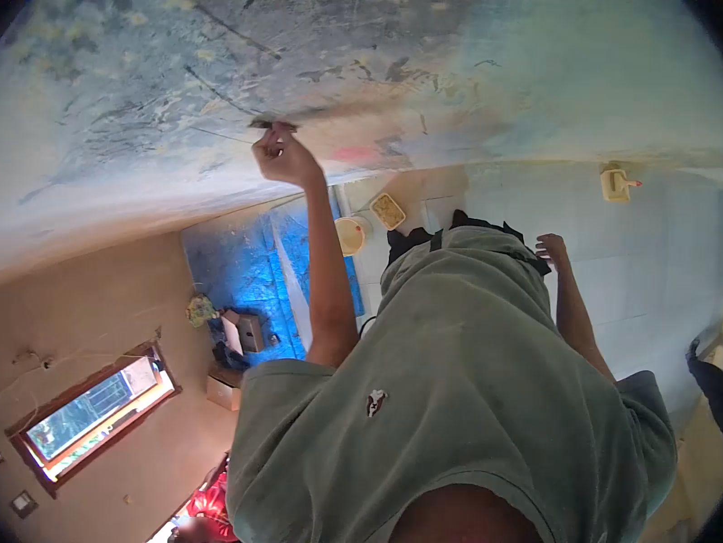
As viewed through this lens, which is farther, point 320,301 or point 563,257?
point 563,257

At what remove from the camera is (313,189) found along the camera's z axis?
40.8 cm

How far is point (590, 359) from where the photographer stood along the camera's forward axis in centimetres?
28.0

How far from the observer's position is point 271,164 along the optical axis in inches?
15.13

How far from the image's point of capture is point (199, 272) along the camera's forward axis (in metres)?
1.947

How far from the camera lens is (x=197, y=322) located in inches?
77.38

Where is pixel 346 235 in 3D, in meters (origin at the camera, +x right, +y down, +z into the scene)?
(-0.074, -0.175, 1.341)

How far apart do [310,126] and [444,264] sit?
32.3 centimetres

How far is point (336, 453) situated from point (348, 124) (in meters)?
0.502

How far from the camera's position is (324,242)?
410mm

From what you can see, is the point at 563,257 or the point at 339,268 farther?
the point at 563,257

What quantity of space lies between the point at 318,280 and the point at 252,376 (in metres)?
0.172

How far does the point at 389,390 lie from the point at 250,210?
1.650 m

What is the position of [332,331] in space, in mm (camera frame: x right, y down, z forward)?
(-41, 85, 388)

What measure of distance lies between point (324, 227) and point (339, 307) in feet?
0.402

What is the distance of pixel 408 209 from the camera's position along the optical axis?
136.4 centimetres

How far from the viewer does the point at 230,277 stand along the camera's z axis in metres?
1.838

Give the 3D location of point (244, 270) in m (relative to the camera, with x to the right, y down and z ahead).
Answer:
(-0.795, -0.006, 1.783)

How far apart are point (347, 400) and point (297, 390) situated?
0.203ft

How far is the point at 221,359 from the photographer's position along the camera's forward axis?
2.264 meters
